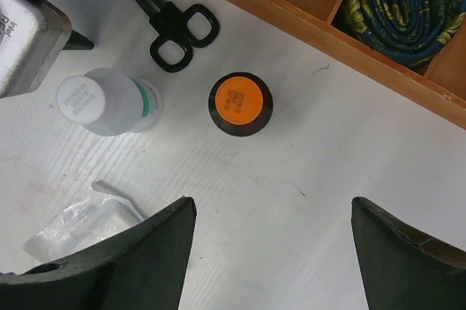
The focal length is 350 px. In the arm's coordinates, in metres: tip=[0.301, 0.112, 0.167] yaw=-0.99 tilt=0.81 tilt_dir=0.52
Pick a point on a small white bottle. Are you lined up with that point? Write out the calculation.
Small white bottle: pixel (113, 104)
Spot straight below the gripper: (262, 169)
Offset right in the picture ≈ -0.091 m
Offset up in the picture ≈ 0.049 m
Picture right, in the arm's axes = (cos(yaw), sin(yaw)) = (cos(-0.99), sin(-0.99)) = (0.549, -0.836)
Picture up, in the arm's axes = (-sin(yaw), cos(yaw)) = (0.836, 0.549)
Move = offset right × picture right + offset up × picture up = -0.091 × (0.549, -0.836) + 0.049 × (0.836, 0.549) = (-0.009, 0.103) m
Target = tip + move = (0.301, 0.112) + (-0.009, 0.103) = (0.292, 0.215) m
Distance to move = √((-0.009)² + 0.103²) = 0.103 m
Lined up (within 0.02 m)? 0.103 ≥ 0.02, so no
